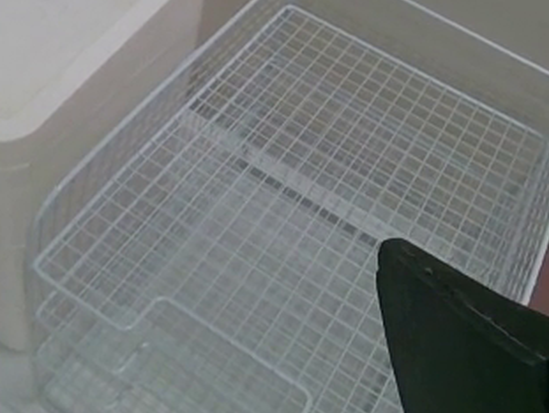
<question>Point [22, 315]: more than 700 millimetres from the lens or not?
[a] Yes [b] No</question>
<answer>b</answer>
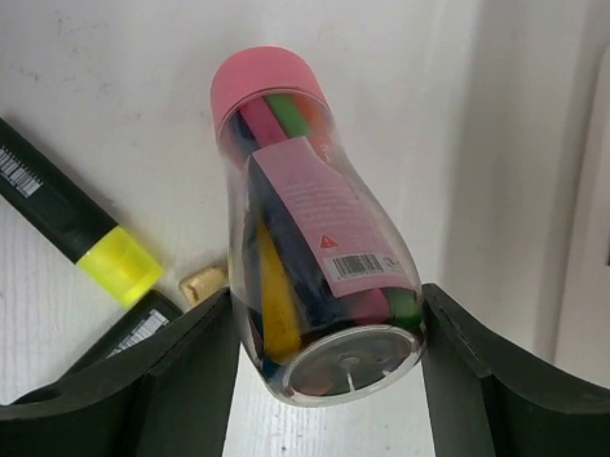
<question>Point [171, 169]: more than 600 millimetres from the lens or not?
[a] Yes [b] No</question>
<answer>b</answer>
